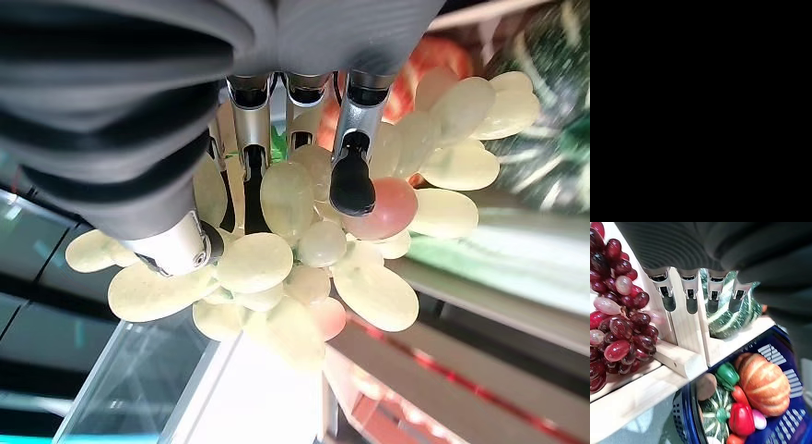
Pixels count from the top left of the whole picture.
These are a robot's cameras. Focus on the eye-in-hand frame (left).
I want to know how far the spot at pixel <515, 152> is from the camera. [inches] 12.9 inches
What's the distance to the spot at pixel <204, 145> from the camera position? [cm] 6.5 centimeters
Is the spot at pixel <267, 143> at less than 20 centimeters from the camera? yes
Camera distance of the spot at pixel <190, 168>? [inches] 2.4 inches
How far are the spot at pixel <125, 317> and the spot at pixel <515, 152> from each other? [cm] 40.6 centimeters
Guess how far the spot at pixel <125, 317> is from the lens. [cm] 11.9 centimeters
